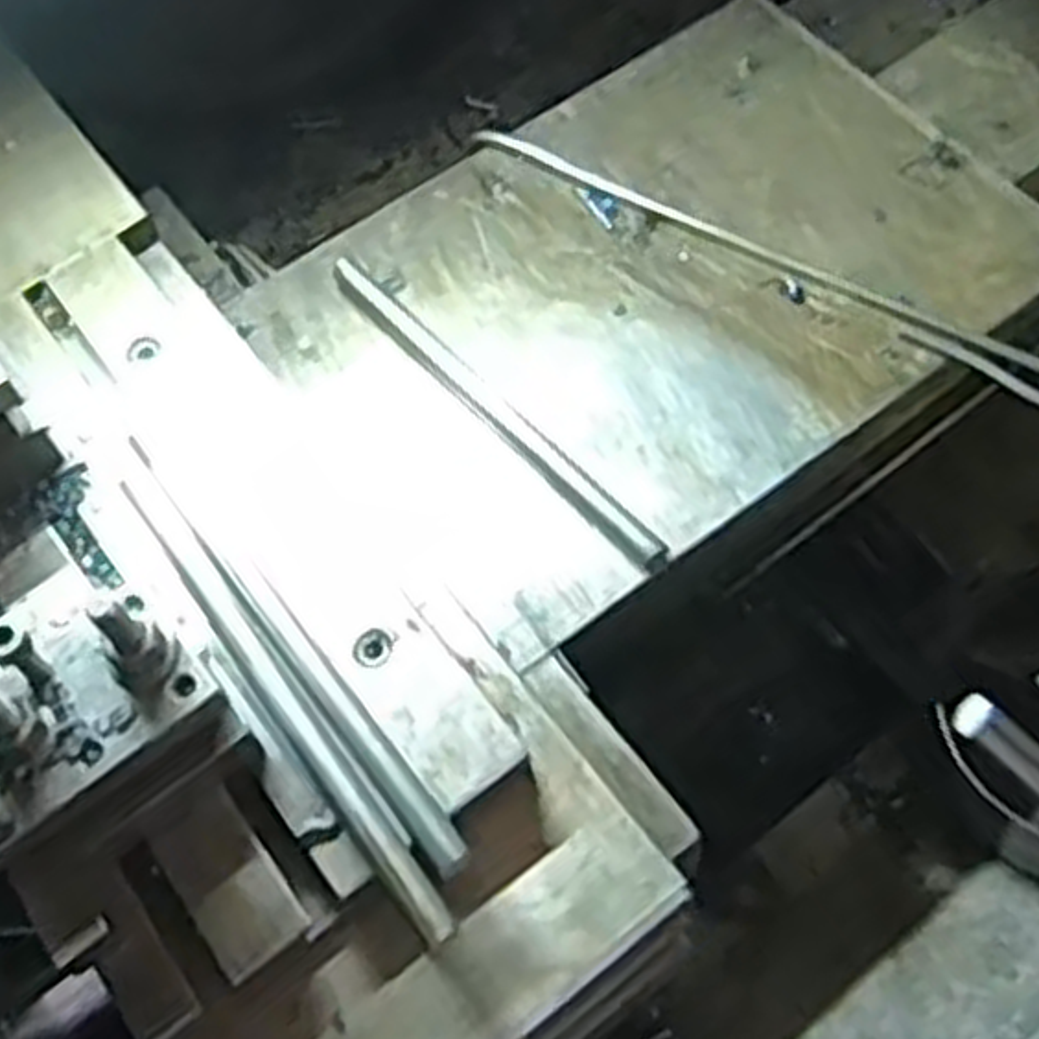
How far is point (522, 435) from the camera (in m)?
0.720
